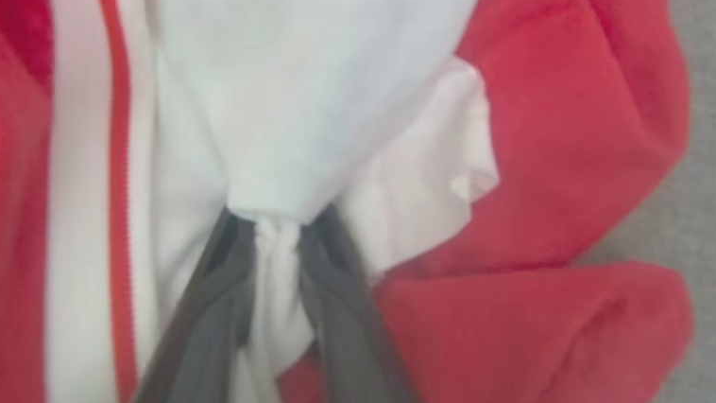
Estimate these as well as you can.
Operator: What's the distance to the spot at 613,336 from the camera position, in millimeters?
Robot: 91
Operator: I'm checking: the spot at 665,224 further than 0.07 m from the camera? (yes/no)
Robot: yes
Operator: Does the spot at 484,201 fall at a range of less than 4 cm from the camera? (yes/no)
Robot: no
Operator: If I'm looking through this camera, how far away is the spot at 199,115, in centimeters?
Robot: 8.7
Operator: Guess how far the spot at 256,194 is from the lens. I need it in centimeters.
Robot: 8.6
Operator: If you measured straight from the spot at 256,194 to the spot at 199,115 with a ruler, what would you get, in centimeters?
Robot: 1.9
